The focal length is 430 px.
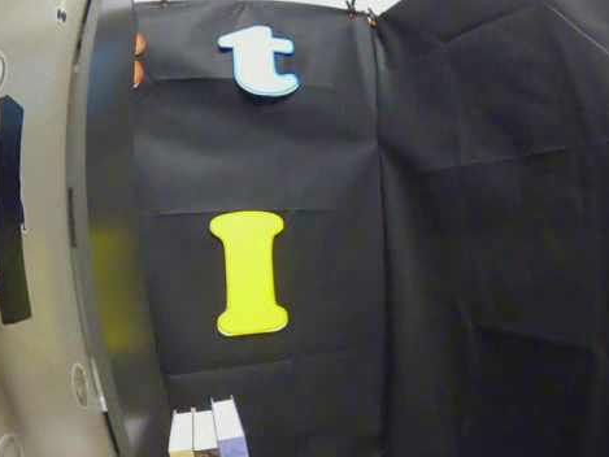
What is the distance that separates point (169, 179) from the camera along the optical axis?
2.775ft

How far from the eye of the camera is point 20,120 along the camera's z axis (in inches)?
7.87

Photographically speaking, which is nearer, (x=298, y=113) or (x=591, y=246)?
(x=591, y=246)

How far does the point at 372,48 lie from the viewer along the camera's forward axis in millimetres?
1112

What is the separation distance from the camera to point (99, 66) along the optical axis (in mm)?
447

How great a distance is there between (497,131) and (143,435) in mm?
837

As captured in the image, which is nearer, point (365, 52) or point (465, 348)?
point (465, 348)

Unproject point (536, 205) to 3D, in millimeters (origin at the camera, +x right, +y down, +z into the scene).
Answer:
(405, -70, 655)

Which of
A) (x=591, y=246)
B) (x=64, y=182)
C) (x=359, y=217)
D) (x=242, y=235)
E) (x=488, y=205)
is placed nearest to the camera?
(x=64, y=182)

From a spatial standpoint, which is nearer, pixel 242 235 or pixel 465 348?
pixel 465 348

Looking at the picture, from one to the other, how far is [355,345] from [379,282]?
185 millimetres

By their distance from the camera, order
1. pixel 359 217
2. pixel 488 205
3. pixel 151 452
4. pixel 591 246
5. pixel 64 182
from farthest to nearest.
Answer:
pixel 359 217
pixel 488 205
pixel 591 246
pixel 151 452
pixel 64 182

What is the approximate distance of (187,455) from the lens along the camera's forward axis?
41.3 centimetres

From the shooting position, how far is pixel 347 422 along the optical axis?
0.906m

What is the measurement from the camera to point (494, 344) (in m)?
0.706

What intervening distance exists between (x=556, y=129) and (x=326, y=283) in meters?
0.621

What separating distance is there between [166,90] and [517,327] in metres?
0.923

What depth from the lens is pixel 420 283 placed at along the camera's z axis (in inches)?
35.98

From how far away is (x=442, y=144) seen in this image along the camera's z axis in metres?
0.876

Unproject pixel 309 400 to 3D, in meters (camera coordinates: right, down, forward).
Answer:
(0.014, 0.446, 0.879)

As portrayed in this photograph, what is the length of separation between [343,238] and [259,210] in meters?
0.212

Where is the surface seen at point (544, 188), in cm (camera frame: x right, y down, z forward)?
(41.3, -10.5, 64.1)

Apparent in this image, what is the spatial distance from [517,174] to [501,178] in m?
0.038
